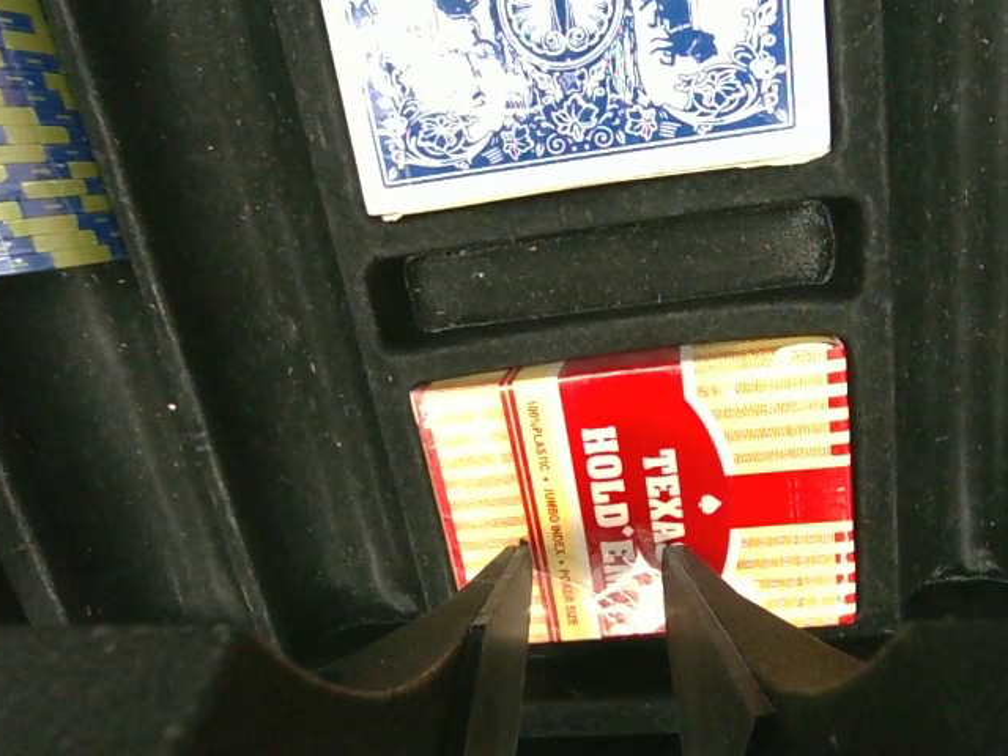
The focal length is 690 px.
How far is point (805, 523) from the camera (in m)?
0.146
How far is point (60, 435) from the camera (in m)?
0.162
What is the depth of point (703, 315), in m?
0.143
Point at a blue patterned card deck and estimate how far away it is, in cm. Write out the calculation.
Location: (518, 98)
Opposite edges: (347, 108), (829, 108)
Span in pixels = 829 − 347 = 482 px
Physical span ≈ 9.0 cm
Distance = focal length × physical span / span in pixels = 690 × 9.0 / 482 = 12.9 cm
